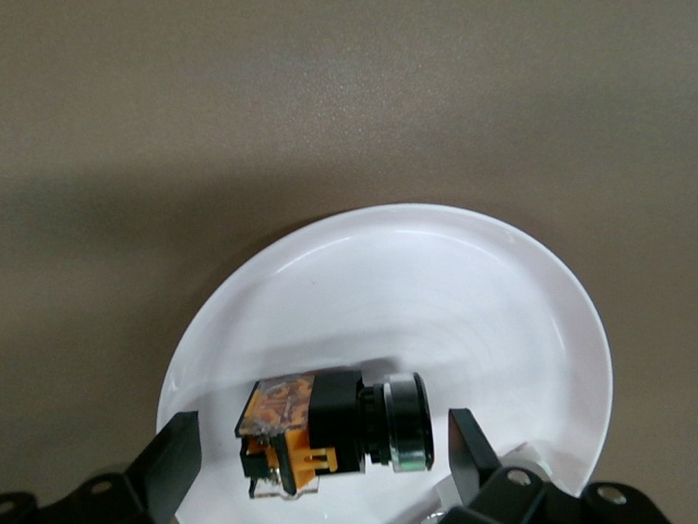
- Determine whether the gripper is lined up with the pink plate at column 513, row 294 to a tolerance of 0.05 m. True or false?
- false
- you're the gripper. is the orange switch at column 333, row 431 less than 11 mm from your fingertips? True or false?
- false
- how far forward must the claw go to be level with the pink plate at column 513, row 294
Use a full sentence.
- In the pointing direction, the distance still to close between the jaws and the pink plate at column 513, row 294 is 16 mm.
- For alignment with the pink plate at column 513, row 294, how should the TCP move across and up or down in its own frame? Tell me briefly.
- You'd move 78 mm to the right and 45 mm up.
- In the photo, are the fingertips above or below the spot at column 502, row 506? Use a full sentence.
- In the photo, the fingertips are above the spot at column 502, row 506.
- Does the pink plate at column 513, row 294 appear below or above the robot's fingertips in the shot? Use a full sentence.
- The pink plate at column 513, row 294 appears above the robot's fingertips in the shot.
